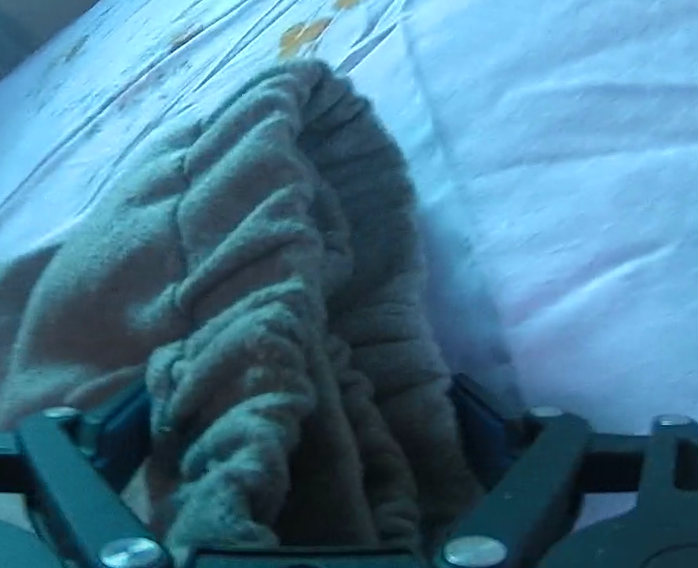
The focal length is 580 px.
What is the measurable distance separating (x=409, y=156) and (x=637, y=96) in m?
0.09

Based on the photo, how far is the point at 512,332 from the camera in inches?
6.21

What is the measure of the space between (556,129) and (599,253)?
0.168ft

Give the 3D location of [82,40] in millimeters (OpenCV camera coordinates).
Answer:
(-421, -384, 802)

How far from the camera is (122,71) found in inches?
20.09

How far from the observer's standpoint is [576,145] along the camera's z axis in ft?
0.57

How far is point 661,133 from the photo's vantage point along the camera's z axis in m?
0.16

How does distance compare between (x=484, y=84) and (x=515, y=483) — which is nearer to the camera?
(x=515, y=483)

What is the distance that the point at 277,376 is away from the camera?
0.10 metres

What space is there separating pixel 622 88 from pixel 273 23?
255 mm

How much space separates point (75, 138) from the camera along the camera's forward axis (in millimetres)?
489

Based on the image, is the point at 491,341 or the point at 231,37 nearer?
the point at 491,341

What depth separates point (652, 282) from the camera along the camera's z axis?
140mm

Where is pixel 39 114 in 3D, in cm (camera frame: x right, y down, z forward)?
(-41.0, -22.3, 67.9)

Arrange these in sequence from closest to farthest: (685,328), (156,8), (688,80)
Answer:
(685,328)
(688,80)
(156,8)

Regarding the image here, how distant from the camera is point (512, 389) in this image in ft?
0.49

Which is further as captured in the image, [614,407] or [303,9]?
[303,9]

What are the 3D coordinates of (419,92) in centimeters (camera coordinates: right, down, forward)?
(3.0, -7.8, 23.2)

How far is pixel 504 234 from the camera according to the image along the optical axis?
176mm

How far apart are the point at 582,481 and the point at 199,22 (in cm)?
47.2

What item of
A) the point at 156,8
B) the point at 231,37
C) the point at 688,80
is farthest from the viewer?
the point at 156,8

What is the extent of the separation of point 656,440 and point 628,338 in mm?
62
